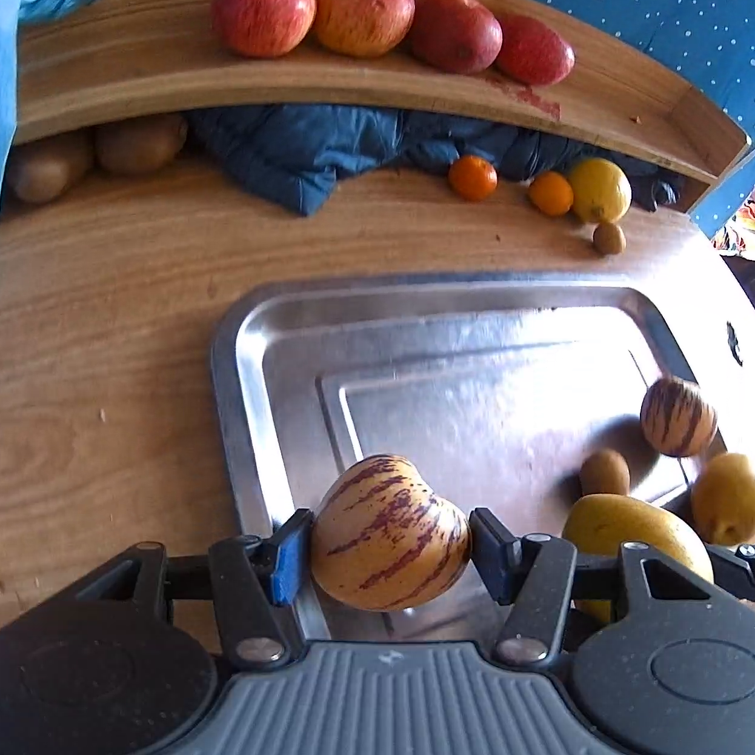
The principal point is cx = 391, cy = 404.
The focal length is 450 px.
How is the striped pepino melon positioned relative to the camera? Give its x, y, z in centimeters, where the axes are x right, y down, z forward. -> 0.0, 3.4, 12.2
